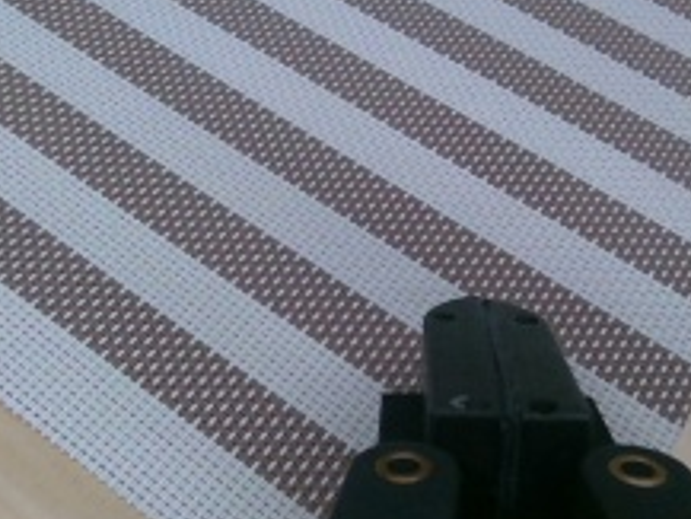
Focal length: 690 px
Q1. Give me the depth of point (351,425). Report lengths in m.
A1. approximately 0.112 meters

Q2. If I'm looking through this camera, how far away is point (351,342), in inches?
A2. approximately 4.7 inches

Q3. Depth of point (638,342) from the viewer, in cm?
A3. approximately 11.9 centimeters

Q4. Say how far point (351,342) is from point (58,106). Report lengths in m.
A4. approximately 0.078 meters

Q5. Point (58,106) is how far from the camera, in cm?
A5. approximately 14.6 centimeters

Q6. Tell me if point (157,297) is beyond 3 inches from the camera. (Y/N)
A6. Y

